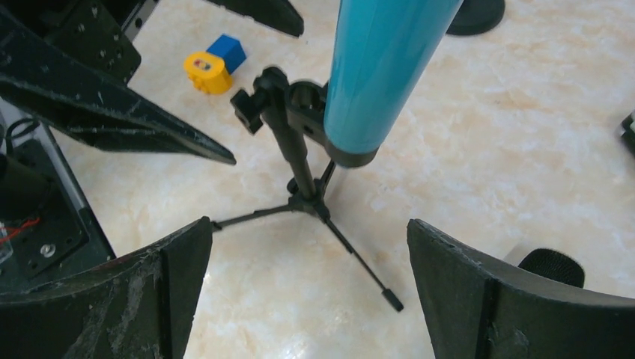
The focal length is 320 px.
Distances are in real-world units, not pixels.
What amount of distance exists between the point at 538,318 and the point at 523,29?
48.3 cm

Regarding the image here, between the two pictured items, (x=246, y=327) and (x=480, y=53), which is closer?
(x=246, y=327)

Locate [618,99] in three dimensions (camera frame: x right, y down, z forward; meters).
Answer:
(0.336, -0.092, 0.357)

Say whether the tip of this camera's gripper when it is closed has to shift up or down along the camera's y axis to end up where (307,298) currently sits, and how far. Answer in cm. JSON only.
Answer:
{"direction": "down", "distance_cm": 8.9}

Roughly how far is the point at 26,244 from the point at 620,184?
2.064ft

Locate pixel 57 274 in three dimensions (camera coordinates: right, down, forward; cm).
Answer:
(-28.0, 10.0, 34.4)

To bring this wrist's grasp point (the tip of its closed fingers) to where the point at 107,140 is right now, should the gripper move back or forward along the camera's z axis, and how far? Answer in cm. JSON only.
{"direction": "forward", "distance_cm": 2.3}

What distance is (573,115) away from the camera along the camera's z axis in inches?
13.95

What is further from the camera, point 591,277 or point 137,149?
point 591,277

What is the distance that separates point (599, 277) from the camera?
27.9cm

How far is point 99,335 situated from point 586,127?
0.45 metres

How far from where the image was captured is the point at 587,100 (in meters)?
0.36

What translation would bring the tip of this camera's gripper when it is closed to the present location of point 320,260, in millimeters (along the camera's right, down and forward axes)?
(6, 57, 169)

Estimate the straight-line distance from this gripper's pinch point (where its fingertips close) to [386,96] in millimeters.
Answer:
67

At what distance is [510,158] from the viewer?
13.43 inches

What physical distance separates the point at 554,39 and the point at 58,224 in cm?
64.3

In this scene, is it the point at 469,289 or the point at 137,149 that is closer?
the point at 469,289

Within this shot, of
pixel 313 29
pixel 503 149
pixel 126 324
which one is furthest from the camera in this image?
pixel 313 29

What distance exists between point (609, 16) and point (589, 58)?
0.08 meters

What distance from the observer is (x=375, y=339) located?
28.0 centimetres

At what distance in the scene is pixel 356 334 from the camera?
0.933 feet

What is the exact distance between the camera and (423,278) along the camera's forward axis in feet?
0.41

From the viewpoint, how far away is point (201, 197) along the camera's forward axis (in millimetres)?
369

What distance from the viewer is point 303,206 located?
0.31 m

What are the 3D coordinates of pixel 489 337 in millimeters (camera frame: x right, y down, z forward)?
(43, 39, 80)

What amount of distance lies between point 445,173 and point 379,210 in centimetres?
8.2

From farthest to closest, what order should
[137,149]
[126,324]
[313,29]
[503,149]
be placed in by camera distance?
[313,29] > [503,149] > [137,149] > [126,324]
